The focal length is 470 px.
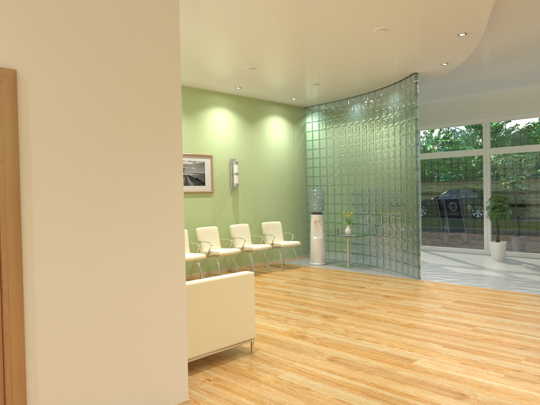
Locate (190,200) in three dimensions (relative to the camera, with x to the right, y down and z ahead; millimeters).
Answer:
(-1402, -42, 8209)

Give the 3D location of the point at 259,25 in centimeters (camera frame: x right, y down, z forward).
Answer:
(-12, -200, 527)

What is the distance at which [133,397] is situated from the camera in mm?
2918

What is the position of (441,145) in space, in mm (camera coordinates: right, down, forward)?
(4025, -1333, 11000)

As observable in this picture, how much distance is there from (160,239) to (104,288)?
18.6 inches

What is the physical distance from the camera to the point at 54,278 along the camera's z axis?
2578mm

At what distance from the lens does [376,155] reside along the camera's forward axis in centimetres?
886

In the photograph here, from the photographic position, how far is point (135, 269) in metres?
2.93

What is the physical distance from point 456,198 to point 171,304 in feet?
30.0

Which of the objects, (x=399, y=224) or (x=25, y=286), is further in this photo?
(x=399, y=224)

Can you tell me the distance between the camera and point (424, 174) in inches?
445

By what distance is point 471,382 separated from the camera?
11.5 feet

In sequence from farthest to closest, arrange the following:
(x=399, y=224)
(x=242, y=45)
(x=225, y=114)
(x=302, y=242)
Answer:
(x=302, y=242) > (x=225, y=114) > (x=399, y=224) > (x=242, y=45)

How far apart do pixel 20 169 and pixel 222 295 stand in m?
2.02

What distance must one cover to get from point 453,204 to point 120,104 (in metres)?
9.53

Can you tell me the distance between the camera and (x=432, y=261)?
31.3ft

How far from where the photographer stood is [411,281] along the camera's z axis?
748cm

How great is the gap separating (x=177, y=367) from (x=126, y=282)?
726 millimetres

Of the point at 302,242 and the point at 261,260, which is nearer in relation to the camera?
the point at 261,260

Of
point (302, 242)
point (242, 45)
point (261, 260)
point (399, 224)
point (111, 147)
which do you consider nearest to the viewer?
point (111, 147)

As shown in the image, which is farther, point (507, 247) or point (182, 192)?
point (507, 247)

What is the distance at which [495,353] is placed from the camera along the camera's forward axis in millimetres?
4138

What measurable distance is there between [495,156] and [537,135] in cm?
89
